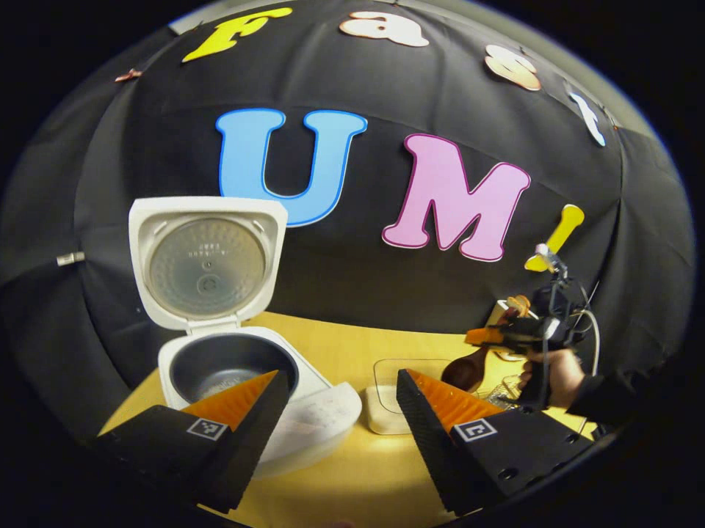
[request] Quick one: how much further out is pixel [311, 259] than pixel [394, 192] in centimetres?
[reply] 8.4
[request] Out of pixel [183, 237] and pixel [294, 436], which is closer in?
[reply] pixel [294, 436]
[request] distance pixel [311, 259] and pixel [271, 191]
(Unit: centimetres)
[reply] 21.4
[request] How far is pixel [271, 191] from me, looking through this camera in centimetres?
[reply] 48.4
